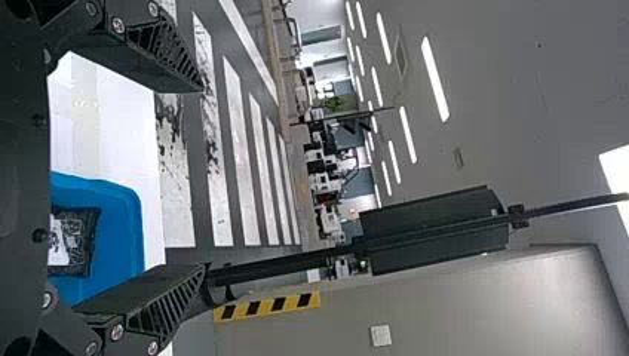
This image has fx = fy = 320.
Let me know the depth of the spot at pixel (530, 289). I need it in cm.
214.8 cm
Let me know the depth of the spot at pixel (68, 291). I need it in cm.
41.0 cm
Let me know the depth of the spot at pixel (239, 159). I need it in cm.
370.8 cm
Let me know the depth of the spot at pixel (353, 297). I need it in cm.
226.7 cm
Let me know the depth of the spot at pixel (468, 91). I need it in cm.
370.1 cm
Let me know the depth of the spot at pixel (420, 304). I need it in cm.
220.7 cm
